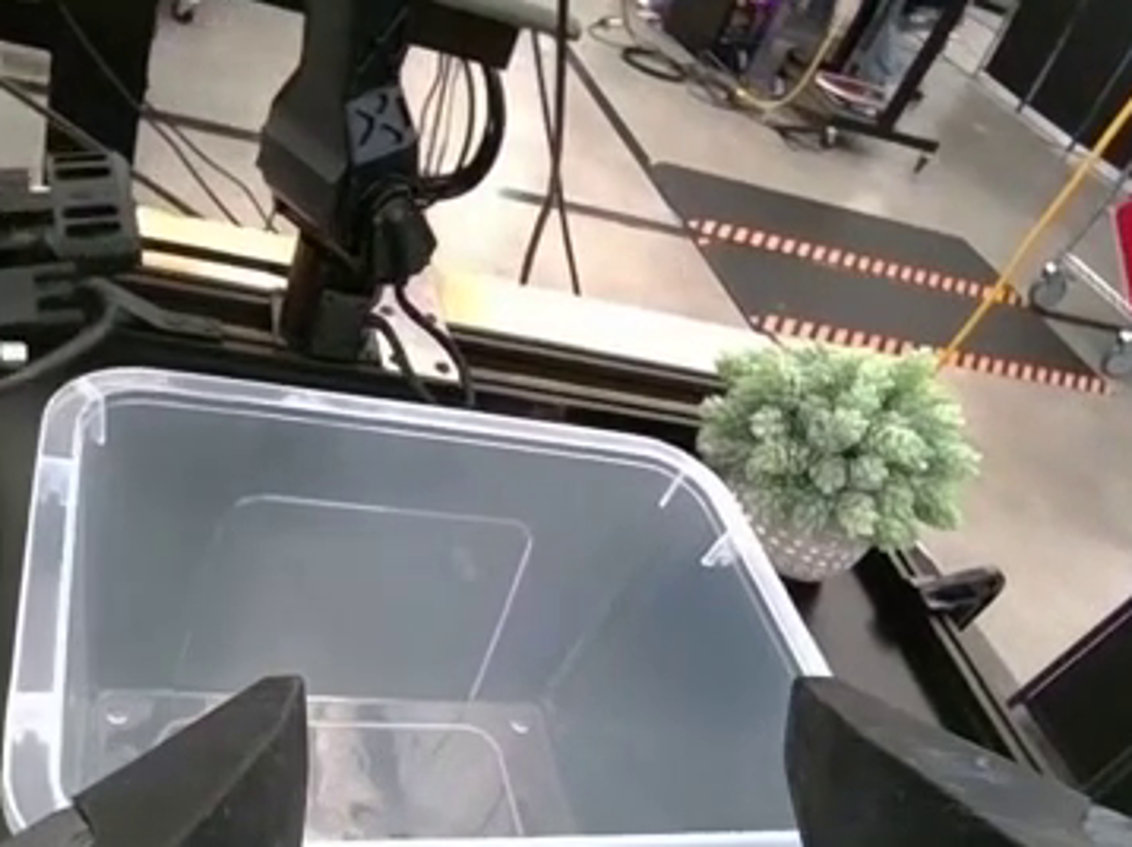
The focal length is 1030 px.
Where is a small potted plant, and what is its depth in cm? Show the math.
Pixel: (836, 447)
Edge pixels: (795, 342), (876, 545)
Size in pixels = √((876 − 795)² + (545 − 342)²) = 219 px
Actual size ≈ 12.4 cm
Distance from the camera = focal length × actual size ÷ size in pixels = 1030 × 12.4 ÷ 219 = 58.3 cm
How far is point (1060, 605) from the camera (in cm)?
233.0
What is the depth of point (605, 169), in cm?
347.7
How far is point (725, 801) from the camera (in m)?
0.371
